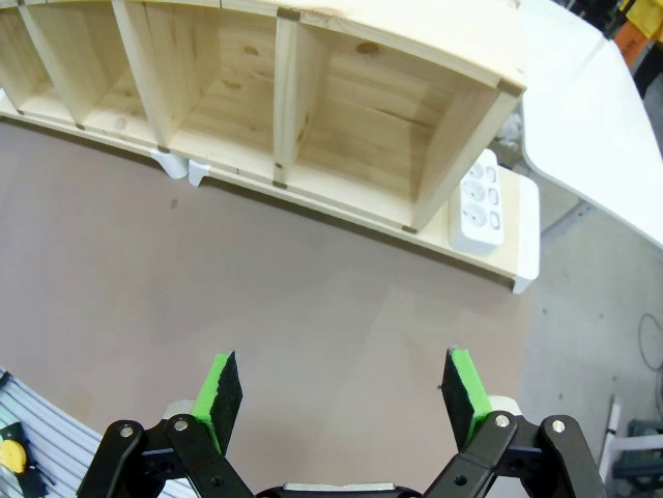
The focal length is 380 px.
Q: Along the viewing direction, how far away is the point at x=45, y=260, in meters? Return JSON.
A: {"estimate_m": 0.476}
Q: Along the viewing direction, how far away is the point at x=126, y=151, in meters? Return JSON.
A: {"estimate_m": 0.568}
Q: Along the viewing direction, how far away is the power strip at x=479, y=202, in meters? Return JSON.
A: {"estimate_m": 0.513}
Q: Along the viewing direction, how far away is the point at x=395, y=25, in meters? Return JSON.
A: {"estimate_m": 0.257}
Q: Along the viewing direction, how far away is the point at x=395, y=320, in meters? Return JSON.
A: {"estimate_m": 0.525}
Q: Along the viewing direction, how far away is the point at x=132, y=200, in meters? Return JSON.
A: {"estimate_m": 0.536}
